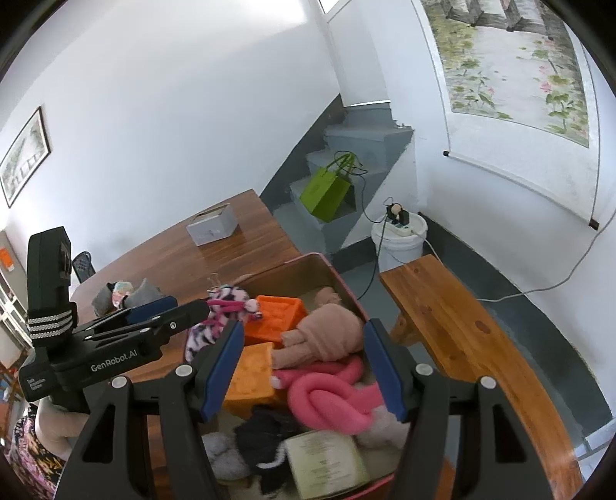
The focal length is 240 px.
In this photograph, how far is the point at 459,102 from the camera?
2.086 ft

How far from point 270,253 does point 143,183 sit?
6.144 feet

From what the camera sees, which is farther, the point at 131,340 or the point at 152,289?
the point at 152,289

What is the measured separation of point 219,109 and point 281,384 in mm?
1958

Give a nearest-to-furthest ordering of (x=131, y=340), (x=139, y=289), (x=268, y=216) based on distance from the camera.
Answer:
(x=131, y=340) < (x=139, y=289) < (x=268, y=216)

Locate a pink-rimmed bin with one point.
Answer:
(308,269)

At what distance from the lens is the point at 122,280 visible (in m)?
0.56

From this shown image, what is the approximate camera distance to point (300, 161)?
75.28 inches

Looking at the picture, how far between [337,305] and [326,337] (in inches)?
1.37

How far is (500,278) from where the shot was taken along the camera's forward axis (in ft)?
2.62

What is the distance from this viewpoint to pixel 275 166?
1878mm

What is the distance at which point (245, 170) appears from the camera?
5.988ft

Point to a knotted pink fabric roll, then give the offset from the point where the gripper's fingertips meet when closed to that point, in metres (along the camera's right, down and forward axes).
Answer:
(327, 396), offset (0.015, 0.050, 0.005)

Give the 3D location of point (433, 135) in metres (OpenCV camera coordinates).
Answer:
(0.641, -0.629, 0.910)

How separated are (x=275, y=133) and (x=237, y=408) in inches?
77.19

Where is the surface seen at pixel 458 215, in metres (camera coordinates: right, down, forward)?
(0.784, -0.241, 0.991)

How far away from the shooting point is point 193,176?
1.72 m

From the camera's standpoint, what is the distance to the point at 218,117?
151.8 cm

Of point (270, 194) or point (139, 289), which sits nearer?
point (139, 289)
